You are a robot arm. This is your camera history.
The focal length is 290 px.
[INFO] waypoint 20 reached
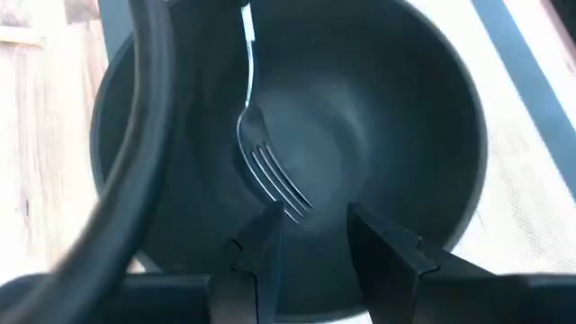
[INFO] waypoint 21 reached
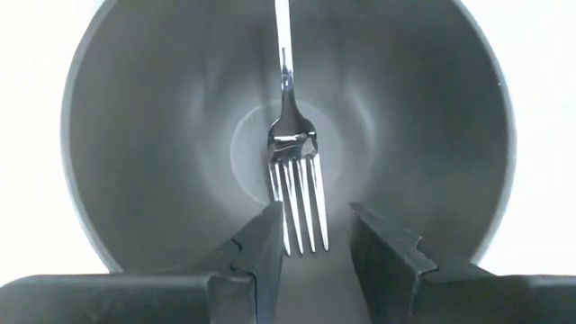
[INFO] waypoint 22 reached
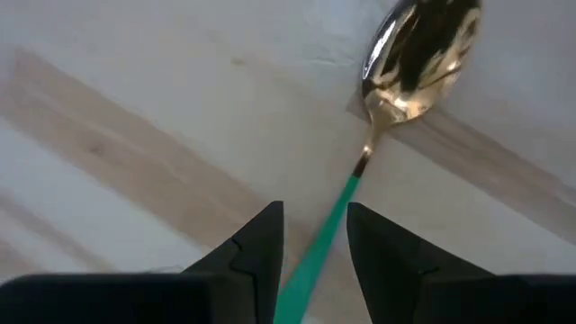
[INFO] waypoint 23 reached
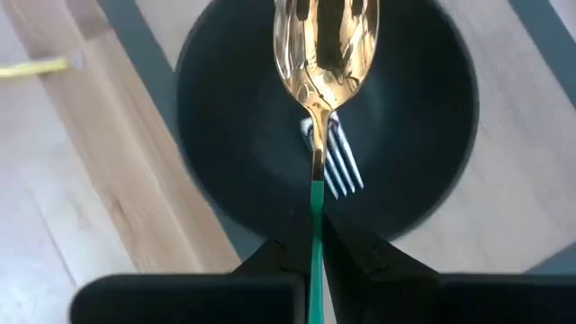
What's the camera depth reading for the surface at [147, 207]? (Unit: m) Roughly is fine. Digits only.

0.21

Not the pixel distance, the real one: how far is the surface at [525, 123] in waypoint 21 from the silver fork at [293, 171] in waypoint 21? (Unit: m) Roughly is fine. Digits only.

0.15

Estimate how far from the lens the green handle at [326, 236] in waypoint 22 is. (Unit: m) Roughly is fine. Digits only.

0.13

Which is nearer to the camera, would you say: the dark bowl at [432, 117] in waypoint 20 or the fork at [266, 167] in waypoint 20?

dark bowl

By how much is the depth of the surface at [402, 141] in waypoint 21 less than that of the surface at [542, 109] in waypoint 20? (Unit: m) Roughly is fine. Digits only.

0.06

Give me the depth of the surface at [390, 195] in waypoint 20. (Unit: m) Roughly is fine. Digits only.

0.16

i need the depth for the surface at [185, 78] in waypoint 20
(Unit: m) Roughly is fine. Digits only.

0.14

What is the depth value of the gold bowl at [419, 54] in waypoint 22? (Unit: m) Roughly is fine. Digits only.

0.11

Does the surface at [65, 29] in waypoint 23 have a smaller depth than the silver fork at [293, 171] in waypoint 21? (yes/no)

no

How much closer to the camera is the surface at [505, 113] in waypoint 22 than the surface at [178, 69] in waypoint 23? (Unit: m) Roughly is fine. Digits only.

0.03

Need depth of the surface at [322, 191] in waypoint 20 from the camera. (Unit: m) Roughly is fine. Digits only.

0.17

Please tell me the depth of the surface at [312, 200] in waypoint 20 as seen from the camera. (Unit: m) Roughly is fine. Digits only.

0.17

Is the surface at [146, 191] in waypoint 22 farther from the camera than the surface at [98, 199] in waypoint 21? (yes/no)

yes

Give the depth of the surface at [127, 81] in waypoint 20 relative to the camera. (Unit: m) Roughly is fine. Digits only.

0.12

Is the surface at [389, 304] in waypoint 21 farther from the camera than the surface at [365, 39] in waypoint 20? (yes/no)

no

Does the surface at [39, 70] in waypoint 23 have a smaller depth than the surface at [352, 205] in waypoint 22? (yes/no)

no

